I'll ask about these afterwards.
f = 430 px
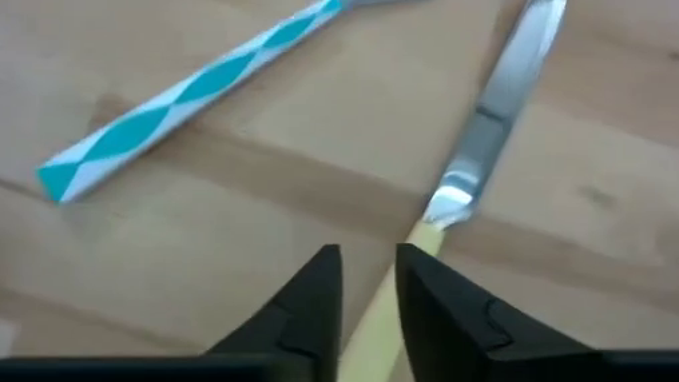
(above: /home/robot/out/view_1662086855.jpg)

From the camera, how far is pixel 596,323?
Roughly 151 mm.
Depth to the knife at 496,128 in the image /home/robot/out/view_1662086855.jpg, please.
Roughly 154 mm.
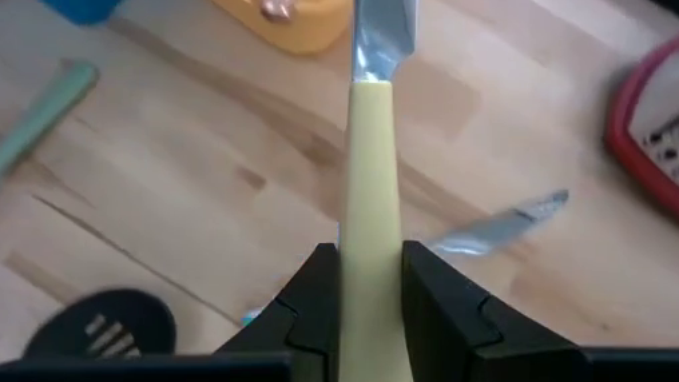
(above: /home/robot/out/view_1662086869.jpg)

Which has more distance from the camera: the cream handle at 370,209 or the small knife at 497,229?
The small knife.
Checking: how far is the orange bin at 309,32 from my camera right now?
Roughly 254 mm.
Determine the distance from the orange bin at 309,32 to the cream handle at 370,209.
Roughly 183 mm.
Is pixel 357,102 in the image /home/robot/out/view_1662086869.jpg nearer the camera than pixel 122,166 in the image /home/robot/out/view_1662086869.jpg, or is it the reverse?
Pixel 357,102 in the image /home/robot/out/view_1662086869.jpg.
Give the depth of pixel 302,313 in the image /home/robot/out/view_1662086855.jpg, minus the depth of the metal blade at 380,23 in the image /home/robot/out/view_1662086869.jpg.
-35 mm.
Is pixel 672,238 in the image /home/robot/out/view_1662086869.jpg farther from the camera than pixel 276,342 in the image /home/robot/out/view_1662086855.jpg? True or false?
True.
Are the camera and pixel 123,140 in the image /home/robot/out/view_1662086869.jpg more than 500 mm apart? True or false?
False.
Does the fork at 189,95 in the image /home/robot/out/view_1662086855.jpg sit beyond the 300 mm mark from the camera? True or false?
False.
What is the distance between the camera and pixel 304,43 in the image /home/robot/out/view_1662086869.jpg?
Roughly 275 mm.
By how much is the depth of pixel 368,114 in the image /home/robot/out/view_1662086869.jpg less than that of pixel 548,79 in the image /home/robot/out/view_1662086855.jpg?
53 mm.
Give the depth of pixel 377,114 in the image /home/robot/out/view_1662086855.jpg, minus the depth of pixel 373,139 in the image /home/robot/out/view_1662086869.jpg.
52 mm.
